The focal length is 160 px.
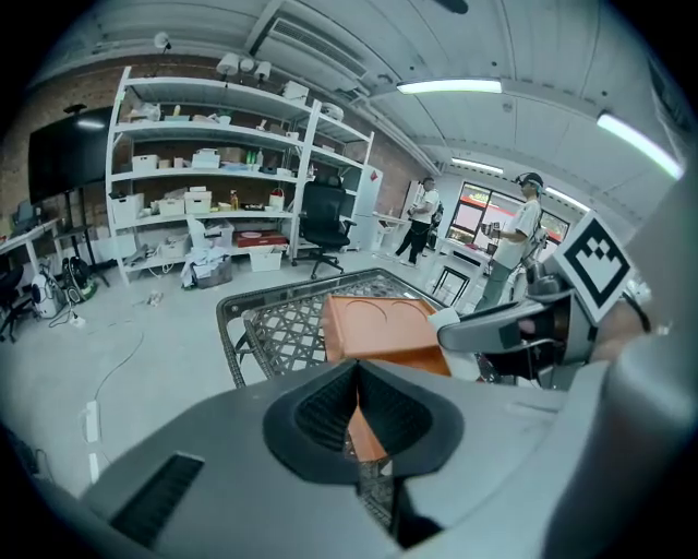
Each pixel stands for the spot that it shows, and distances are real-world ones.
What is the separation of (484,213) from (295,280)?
543.3 cm

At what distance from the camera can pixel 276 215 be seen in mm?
1736

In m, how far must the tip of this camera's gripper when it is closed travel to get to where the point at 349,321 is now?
0.170

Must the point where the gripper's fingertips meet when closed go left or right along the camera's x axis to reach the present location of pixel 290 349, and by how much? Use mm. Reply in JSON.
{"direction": "left", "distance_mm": 126}

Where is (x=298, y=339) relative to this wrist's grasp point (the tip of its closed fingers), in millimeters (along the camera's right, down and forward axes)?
(-118, 73, 209)

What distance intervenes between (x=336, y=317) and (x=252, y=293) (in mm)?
251

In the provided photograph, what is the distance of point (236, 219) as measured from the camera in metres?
1.828

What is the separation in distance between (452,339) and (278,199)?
2.088 m

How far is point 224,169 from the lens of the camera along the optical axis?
44.49 inches

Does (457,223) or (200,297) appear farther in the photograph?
(457,223)

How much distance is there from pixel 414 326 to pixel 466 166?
5.660m

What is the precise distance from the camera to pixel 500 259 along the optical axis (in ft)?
3.831

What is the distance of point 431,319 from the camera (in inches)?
6.60

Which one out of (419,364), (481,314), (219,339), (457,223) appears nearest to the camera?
(481,314)

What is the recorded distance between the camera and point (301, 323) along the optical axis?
358 millimetres

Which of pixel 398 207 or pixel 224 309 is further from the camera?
pixel 398 207

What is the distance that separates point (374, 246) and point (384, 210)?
45.03 inches

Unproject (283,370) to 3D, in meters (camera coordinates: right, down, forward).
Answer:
(-0.119, 0.161, 0.251)

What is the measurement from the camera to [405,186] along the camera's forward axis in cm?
392.6

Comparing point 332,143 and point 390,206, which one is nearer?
point 332,143

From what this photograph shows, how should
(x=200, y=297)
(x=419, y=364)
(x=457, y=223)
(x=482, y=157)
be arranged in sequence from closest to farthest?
(x=419, y=364)
(x=200, y=297)
(x=482, y=157)
(x=457, y=223)

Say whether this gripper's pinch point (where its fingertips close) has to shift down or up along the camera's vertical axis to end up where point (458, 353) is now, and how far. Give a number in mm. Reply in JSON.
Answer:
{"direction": "down", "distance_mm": 23}

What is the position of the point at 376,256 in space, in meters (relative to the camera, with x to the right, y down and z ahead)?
(0.470, -0.412, 3.033)

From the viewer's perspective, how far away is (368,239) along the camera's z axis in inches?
122.04

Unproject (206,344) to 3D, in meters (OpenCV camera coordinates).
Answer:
(-0.942, 0.432, 0.818)

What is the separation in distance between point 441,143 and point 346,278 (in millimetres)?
4101

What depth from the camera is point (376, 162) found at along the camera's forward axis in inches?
116.44
